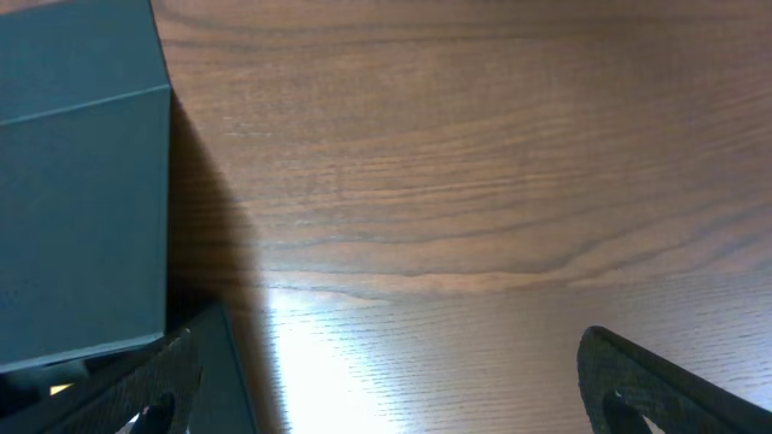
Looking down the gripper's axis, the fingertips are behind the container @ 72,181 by 7 inches.
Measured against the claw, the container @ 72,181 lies left.
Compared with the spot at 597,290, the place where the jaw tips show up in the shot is lower.
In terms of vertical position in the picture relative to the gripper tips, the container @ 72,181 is further up.
